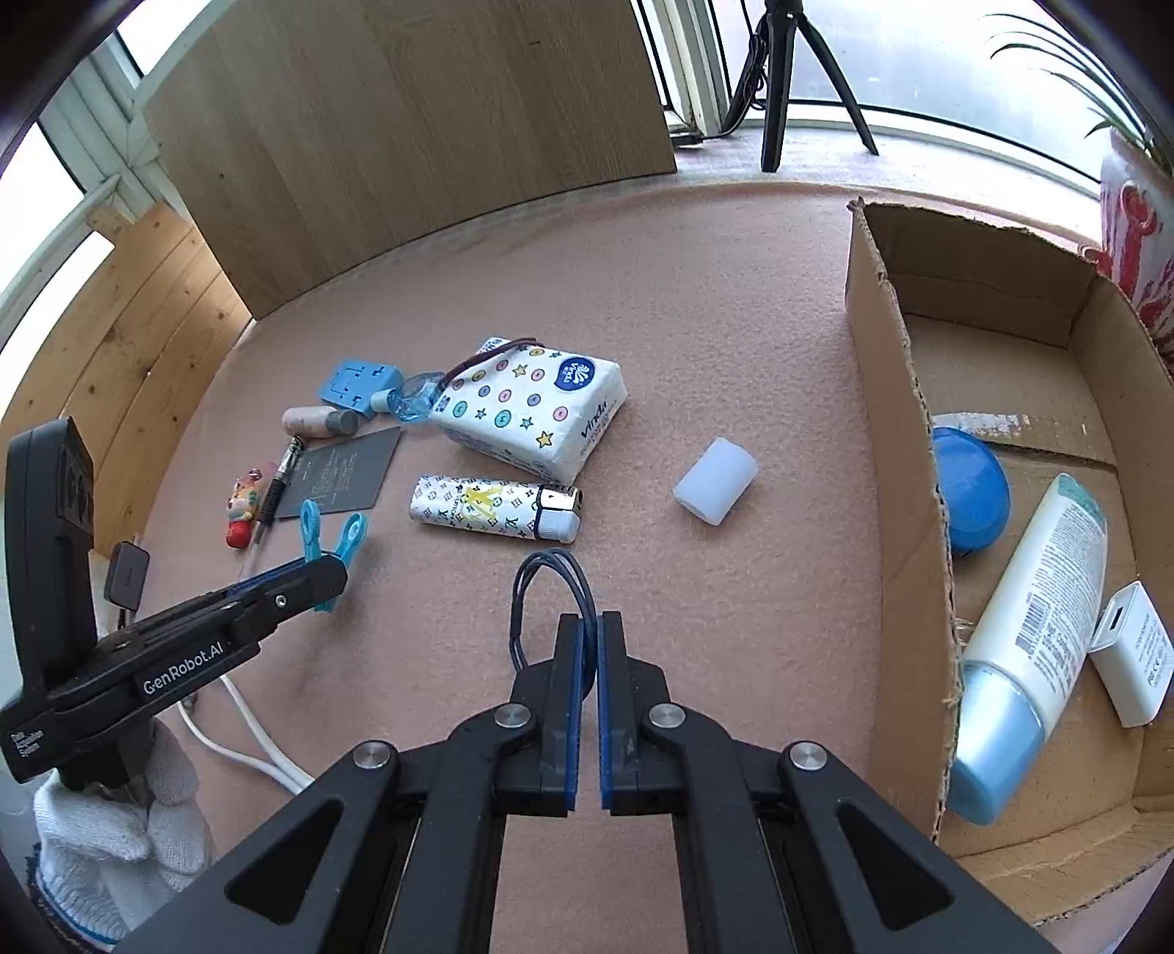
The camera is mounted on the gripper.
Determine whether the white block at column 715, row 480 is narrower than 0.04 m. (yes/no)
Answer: Yes.
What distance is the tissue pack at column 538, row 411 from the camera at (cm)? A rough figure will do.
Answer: It's roughly 18 cm from the lens.
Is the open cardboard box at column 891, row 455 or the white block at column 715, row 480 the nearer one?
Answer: the open cardboard box
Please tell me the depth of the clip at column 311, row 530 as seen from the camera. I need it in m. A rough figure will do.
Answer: Approximately 0.17 m.
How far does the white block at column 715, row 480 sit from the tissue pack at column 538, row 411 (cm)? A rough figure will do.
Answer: I get 7 cm.
